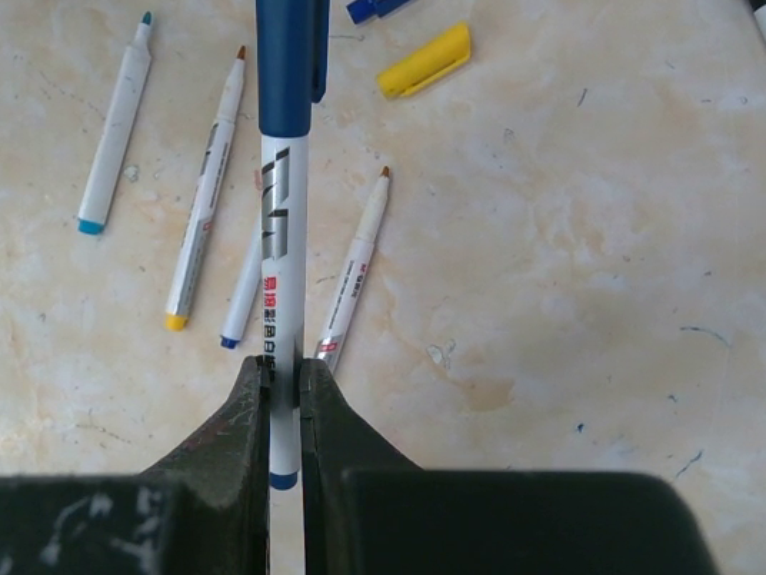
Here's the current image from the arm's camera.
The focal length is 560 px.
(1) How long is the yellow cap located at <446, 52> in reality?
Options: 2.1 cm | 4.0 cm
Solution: 4.0 cm
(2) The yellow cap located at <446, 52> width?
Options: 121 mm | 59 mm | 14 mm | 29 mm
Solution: 14 mm
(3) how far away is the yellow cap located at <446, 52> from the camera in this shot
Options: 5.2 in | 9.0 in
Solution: 9.0 in
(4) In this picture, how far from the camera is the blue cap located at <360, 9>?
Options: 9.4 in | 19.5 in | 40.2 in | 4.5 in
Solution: 9.4 in
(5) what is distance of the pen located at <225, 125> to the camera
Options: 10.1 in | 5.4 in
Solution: 10.1 in
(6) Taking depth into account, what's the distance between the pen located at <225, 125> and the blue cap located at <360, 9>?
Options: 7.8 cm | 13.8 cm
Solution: 7.8 cm
